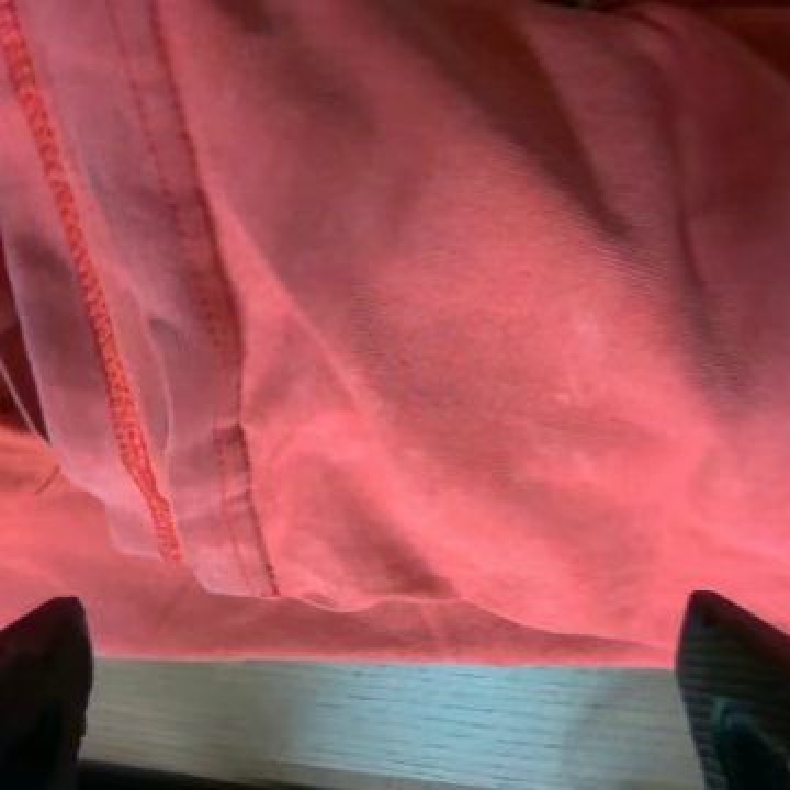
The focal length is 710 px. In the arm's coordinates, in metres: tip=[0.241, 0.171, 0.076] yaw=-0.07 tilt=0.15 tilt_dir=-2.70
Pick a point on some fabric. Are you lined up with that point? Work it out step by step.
Fabric: at (345, 330)
Going straight down, the gripper lands at: (419, 424)
Offset right in the image ~ -0.015 m
Offset up in the image ~ 0.020 m
Image right, in the arm's axes = (cos(yaw), sin(yaw)) = (cos(-0.07), sin(-0.07)) = (0.998, -0.070)
Image up, in the arm's axes = (-sin(yaw), cos(yaw)) = (0.070, 0.998)
Move = offset right * image right + offset up * image up = -0.015 * (0.998, -0.070) + 0.020 * (0.070, 0.998) = (-0.014, 0.021) m
New position = tip + move = (0.241, 0.171) + (-0.014, 0.021) = (0.227, 0.192) m
Length of the move = sqrt((-0.014)**2 + 0.021**2) = 0.025 m
Lined up (within 0.02 m)? 0.025 >= 0.02, so no
